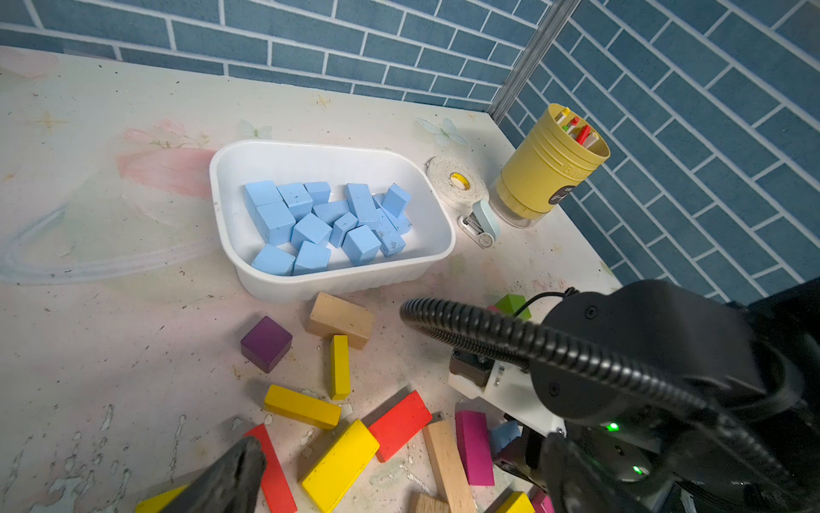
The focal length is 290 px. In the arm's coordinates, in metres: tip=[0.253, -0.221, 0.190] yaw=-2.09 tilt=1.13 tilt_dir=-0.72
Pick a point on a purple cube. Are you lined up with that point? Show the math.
Purple cube: pixel (266, 343)
Spot straight below the gripper: (319, 467)
Offset right in the image ≈ -0.056 m
Offset up in the image ≈ 0.081 m
Image right, in the arm's axes = (cos(yaw), sin(yaw)) = (cos(-2.09), sin(-2.09)) = (-0.496, -0.868)
Image up, in the arm's axes = (-sin(yaw), cos(yaw)) = (0.868, -0.496)
Move = offset right * image right + offset up * image up = -0.056 * (-0.496, -0.868) + 0.081 * (0.868, -0.496) = (0.098, 0.008) m
Goal = tip + move = (0.253, -0.221) + (0.098, 0.008) = (0.351, -0.213) m
Distance to move = sqrt(0.098^2 + 0.008^2) = 0.098 m
Lined up (within 0.02 m)? 0.098 >= 0.02, so no
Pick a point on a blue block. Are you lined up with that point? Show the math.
Blue block: pixel (274, 262)
Spot straight below the gripper: (319, 467)
Offset right in the image ≈ -0.067 m
Offset up in the image ≈ 0.154 m
Image right, in the arm's axes = (cos(yaw), sin(yaw)) = (cos(-2.09), sin(-2.09)) = (-0.496, -0.868)
Image up, in the arm's axes = (-sin(yaw), cos(yaw)) = (0.868, -0.496)
Move = offset right * image right + offset up * image up = -0.067 * (-0.496, -0.868) + 0.154 * (0.868, -0.496) = (0.167, -0.018) m
Goal = tip + move = (0.253, -0.221) + (0.167, -0.018) = (0.420, -0.239) m
Distance to move = sqrt(0.167^2 + (-0.018)^2) = 0.168 m
Lined up (within 0.02 m)? 0.168 >= 0.02, so no
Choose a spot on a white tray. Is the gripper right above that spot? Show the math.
White tray: pixel (249, 161)
Spot straight below the gripper: (319, 467)
Offset right in the image ≈ -0.116 m
Offset up in the image ≈ 0.248 m
Image right, in the arm's axes = (cos(yaw), sin(yaw)) = (cos(-2.09), sin(-2.09)) = (-0.496, -0.868)
Image up, in the arm's axes = (-sin(yaw), cos(yaw)) = (0.868, -0.496)
Move = offset right * image right + offset up * image up = -0.116 * (-0.496, -0.868) + 0.248 * (0.868, -0.496) = (0.273, -0.022) m
Goal = tip + move = (0.253, -0.221) + (0.273, -0.022) = (0.526, -0.243) m
Distance to move = sqrt(0.273^2 + (-0.022)^2) = 0.274 m
Lined up (within 0.02 m)? 0.274 >= 0.02, so no
